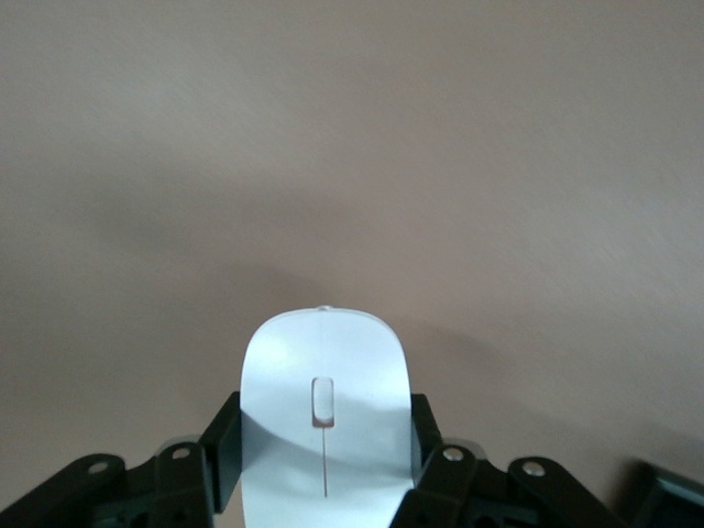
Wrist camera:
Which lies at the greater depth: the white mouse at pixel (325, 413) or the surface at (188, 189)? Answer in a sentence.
Between the surface at (188, 189) and the white mouse at pixel (325, 413), the one that lies farther from the camera is the surface at (188, 189).
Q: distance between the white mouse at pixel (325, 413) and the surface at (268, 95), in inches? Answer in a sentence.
The direct distance between the white mouse at pixel (325, 413) and the surface at (268, 95) works out to 6.0 in.
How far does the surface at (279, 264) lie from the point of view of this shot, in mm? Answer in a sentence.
Seen from the camera, the surface at (279, 264) lies at a depth of 214 mm.
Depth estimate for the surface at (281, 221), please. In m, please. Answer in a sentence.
In this image, the depth of the surface at (281, 221) is roughly 0.212 m.
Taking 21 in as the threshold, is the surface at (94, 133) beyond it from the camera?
No
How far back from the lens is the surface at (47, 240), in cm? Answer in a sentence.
Relative to the camera, the surface at (47, 240) sits at a depth of 23.1 cm.
